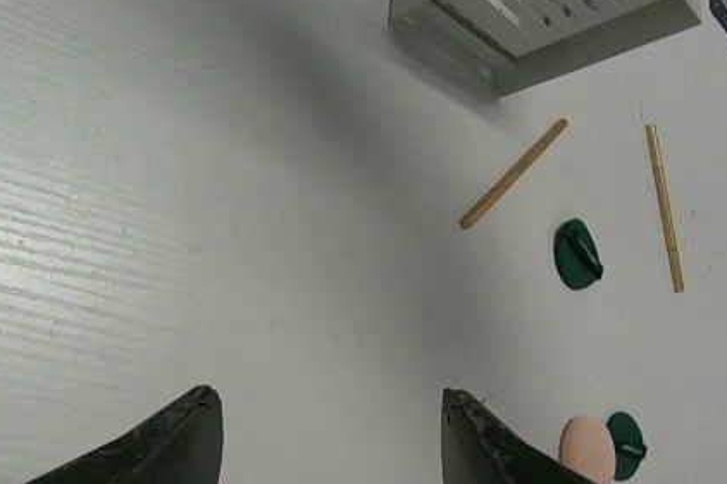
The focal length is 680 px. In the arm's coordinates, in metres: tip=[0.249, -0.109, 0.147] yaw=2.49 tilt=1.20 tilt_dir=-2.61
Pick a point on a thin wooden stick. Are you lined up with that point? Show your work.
Thin wooden stick: at (557, 130)
Where the gripper would land if lowered straight down: (78, 414)
Gap right in the image ~ 0.326 m
Gap up in the image ~ 0.214 m
Image right, in the arm's axes = (cos(yaw), sin(yaw)) = (cos(2.49), sin(2.49)) = (-0.795, 0.606)
Image up, in the arm's axes = (-sin(yaw), cos(yaw)) = (-0.606, -0.795)
Move = gap right * image right + gap up * image up = 0.326 * (-0.795, 0.606) + 0.214 * (-0.606, -0.795) = (-0.389, 0.027) m
New position = tip + move = (0.249, -0.109) + (-0.389, 0.027) = (-0.140, -0.082) m
Length of the move = sqrt((-0.389)**2 + 0.027**2) = 0.390 m
Lined up (within 0.02 m)? 0.390 >= 0.02, so no
